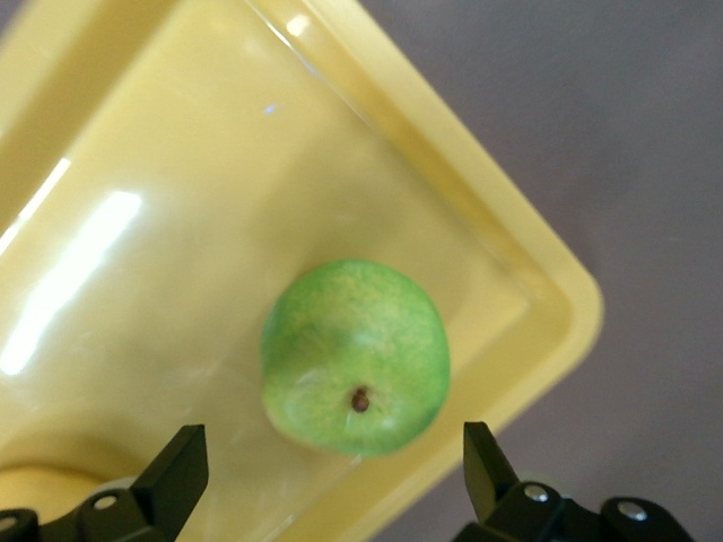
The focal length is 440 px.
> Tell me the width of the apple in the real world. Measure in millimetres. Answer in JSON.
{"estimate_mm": 76}
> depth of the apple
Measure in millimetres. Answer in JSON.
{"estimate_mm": 158}
